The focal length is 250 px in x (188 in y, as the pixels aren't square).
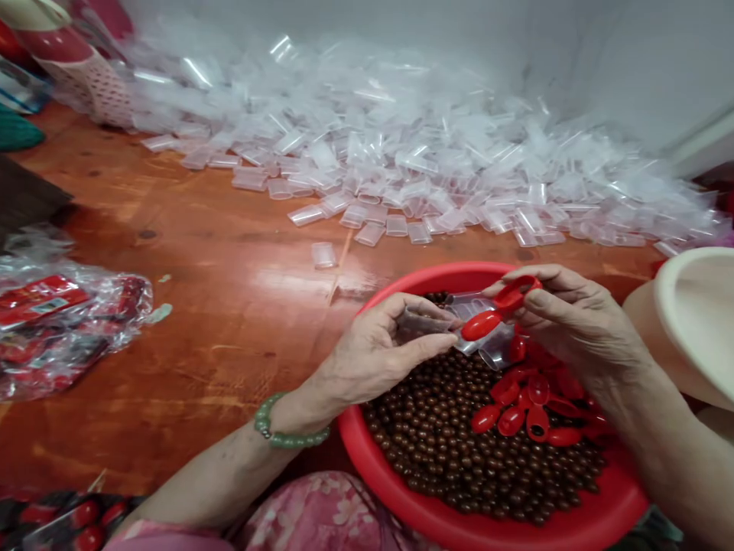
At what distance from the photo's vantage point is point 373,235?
1.394 ft

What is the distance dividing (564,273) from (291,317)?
1.085ft

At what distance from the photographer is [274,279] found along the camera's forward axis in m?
0.39

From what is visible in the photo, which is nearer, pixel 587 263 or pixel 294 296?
pixel 294 296

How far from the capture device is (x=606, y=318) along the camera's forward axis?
0.15 meters

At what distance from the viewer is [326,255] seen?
40.3cm

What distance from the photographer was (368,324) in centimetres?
17.8

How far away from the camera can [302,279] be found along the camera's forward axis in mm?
392

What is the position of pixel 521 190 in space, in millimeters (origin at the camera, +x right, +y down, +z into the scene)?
(310, -225, 470)

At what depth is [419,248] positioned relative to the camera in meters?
0.43

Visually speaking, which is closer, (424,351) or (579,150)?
(424,351)

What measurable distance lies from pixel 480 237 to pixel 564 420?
36.6cm

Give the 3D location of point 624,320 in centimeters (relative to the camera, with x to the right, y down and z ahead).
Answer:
(17.5, 4.1, 15.1)

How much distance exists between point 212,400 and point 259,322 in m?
0.13

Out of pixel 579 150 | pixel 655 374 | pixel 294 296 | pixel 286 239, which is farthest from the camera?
pixel 579 150

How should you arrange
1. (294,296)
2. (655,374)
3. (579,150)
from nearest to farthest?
(655,374) < (294,296) < (579,150)

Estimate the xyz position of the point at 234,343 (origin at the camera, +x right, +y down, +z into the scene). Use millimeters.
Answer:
(-177, 122, 348)

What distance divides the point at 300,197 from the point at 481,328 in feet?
1.41

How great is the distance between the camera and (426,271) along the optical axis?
278 millimetres

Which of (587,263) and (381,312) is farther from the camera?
(587,263)

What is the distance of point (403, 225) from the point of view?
0.44 meters

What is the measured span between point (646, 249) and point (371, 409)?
67.1cm

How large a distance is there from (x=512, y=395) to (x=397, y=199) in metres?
0.42
